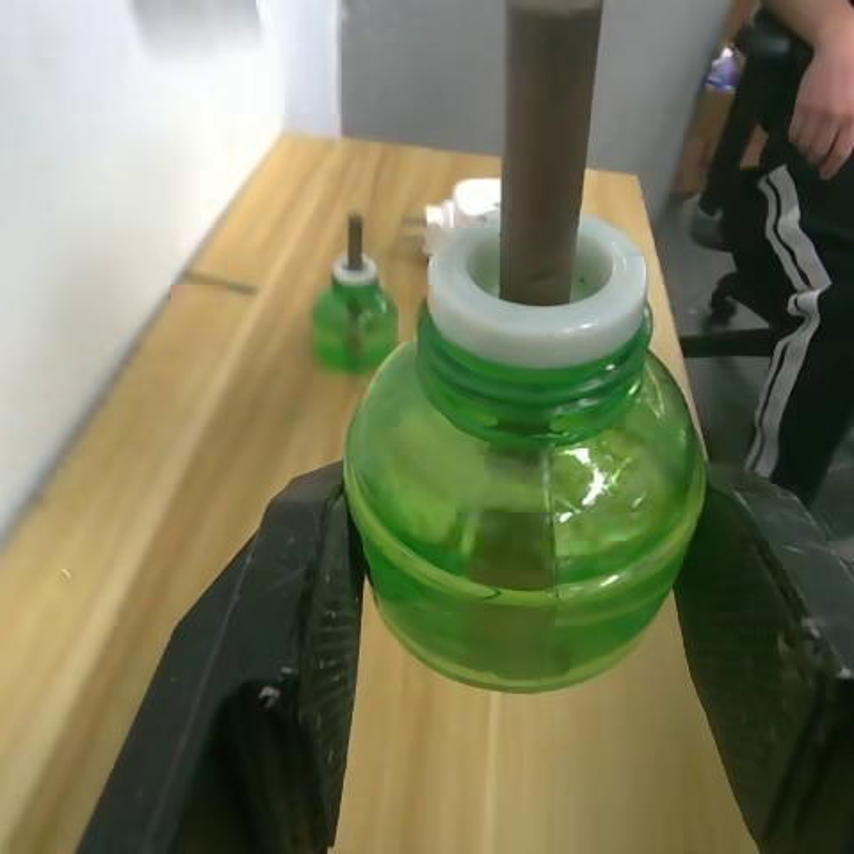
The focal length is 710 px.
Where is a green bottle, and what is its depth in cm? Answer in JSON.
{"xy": [523, 458], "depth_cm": 7.0}
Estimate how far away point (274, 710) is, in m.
0.058
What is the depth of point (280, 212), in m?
0.471
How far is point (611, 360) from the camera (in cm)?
6.5
